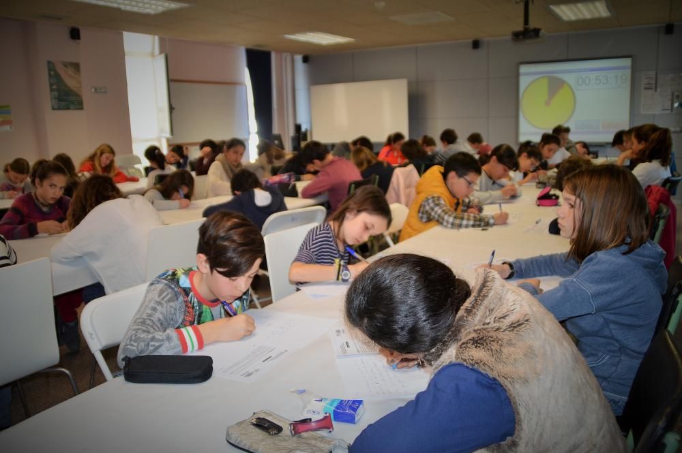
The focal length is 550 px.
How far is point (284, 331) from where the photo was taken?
1854 millimetres

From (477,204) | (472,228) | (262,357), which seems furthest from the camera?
(477,204)

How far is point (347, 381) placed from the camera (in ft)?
4.90

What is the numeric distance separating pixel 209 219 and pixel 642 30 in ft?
31.2

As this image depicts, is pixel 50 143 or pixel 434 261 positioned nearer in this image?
pixel 434 261

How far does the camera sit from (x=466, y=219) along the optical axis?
3479 millimetres

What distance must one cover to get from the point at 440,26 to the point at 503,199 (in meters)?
4.68

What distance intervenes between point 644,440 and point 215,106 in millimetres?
10104

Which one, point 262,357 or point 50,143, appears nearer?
point 262,357

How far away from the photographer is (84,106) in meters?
8.24

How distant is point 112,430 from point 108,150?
6019 millimetres

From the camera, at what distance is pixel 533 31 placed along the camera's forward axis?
6.44m

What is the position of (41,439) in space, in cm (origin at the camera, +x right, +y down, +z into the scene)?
(-68, 48, 124)

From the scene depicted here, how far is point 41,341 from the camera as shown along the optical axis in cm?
220

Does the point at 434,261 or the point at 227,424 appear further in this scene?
the point at 227,424

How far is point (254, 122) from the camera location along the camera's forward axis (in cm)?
1130

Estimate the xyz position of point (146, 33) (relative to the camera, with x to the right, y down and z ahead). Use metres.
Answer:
(-2.95, -2.93, 8.28)

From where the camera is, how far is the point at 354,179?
18.0 ft

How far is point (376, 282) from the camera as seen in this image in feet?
3.39

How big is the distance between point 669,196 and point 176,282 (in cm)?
374

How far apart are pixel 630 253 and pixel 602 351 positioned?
333 mm

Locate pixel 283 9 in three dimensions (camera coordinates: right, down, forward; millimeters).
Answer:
(-712, -2687, 6746)

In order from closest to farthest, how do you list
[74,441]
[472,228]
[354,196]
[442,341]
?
1. [442,341]
2. [74,441]
3. [354,196]
4. [472,228]
